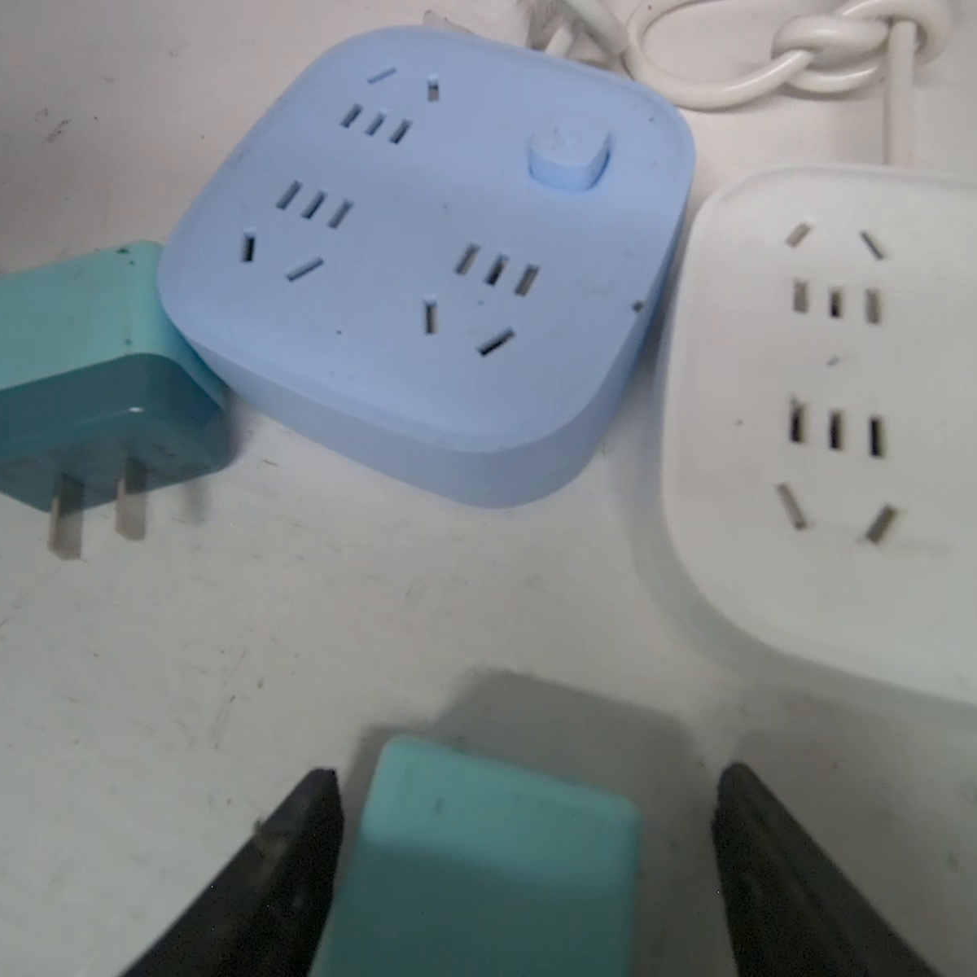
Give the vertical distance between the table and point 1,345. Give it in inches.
1.0
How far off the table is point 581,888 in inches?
0.8
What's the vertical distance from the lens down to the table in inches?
4.4
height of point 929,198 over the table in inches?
1.2
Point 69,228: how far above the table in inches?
0.0
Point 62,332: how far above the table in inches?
1.0
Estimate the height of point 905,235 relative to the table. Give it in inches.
1.2
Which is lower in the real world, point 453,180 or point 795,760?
point 795,760
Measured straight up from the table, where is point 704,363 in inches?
1.2
